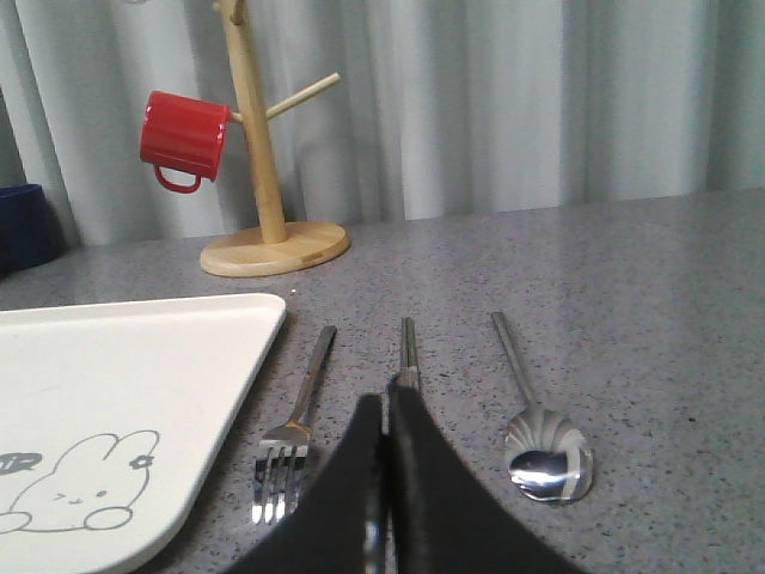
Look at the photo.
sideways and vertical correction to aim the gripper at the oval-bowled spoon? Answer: right 6.9 cm, down 9.3 cm
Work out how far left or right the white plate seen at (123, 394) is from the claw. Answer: left 15.7 cm
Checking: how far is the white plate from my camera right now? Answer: 35.5 cm
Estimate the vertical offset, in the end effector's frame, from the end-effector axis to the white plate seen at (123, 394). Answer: down 12.1 cm
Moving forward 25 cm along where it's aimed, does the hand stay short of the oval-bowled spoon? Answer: no
